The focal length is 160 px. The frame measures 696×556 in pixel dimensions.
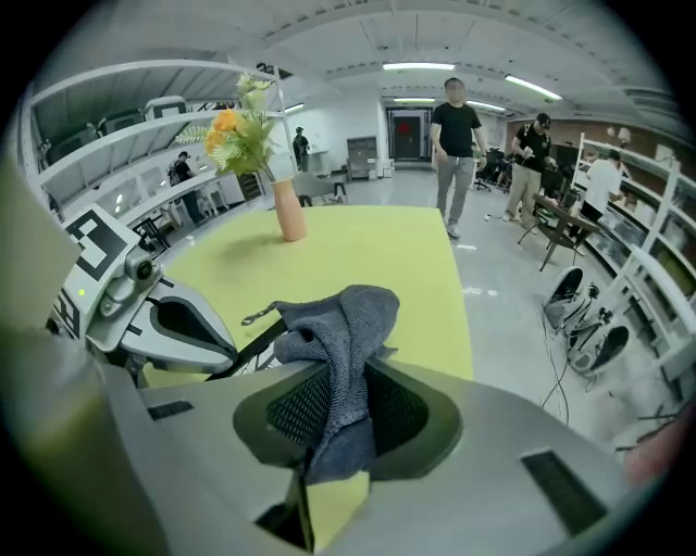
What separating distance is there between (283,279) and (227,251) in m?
0.251

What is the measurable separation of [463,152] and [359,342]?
2063 millimetres

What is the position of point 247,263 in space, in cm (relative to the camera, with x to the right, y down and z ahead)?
(-21.6, -2.9, 31.3)

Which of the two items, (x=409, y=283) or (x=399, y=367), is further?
(x=409, y=283)

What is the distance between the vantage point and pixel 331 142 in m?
4.109

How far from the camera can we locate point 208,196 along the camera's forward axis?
286.0 cm

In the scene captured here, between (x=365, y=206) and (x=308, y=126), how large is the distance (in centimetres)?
563.7

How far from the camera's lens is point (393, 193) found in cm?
325.6

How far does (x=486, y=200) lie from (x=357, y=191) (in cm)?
298.3

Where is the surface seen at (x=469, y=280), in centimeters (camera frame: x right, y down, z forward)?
(105.6, 3.3, 126.0)

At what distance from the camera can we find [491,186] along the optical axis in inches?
148.81

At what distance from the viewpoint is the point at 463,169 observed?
4.326 ft

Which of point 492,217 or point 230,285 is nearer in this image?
point 230,285

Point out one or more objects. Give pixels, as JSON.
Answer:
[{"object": "cloth", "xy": [344, 325]}]

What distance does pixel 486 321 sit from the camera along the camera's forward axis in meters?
0.961

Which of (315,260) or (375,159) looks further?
(375,159)

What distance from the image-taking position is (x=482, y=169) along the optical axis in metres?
3.226

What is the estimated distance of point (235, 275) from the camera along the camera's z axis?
0.288 metres
